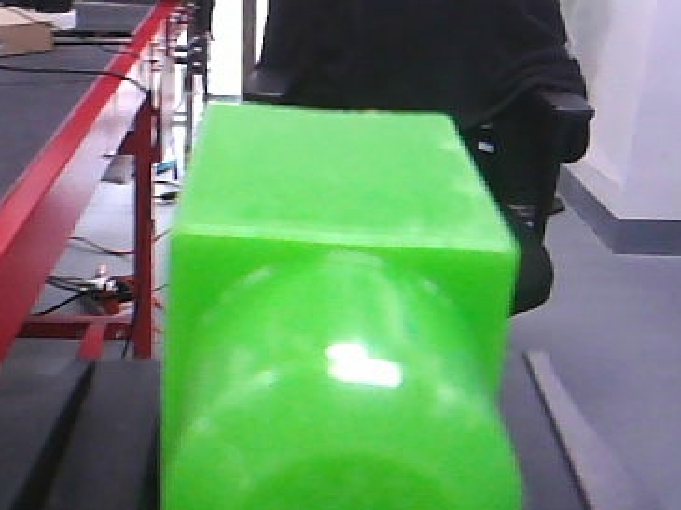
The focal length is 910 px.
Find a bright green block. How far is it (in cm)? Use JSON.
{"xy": [344, 484], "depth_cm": 7.3}
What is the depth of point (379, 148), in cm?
10.6
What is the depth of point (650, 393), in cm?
205.2
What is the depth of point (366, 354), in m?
0.075
